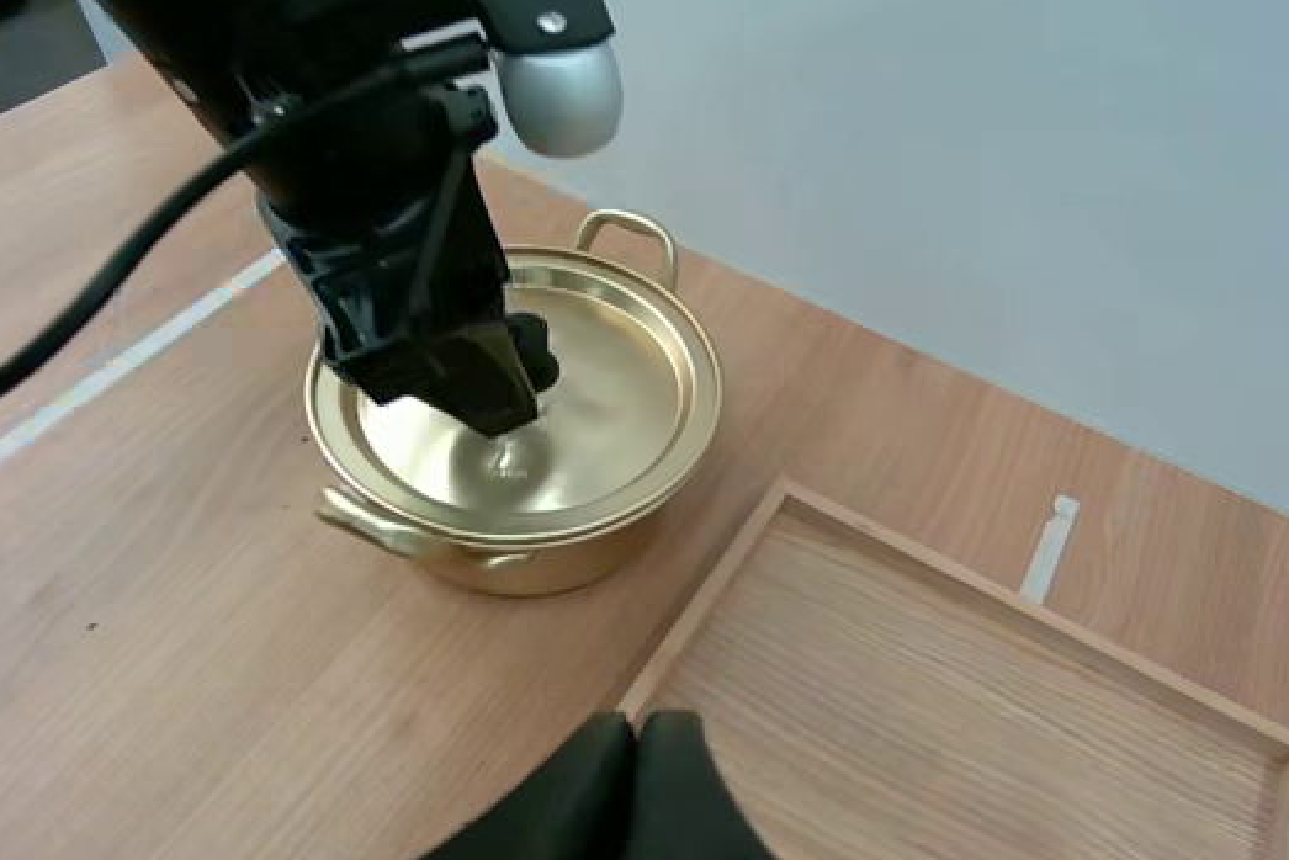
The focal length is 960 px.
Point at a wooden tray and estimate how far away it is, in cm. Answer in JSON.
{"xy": [1043, 816], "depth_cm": 37.9}
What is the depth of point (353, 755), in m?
0.367
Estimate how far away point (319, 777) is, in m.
0.360
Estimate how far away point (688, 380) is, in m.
0.413
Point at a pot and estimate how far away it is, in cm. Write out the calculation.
Pixel: (533, 511)
Endpoints: (318, 513), (710, 347)
Span in pixels = √((710 - 318)² + (513 - 347)²) = 426 px
Physical span ≈ 17.6 cm
Depth = focal length × physical span / span in pixels = 960 × 17.6 / 426 = 39.7 cm
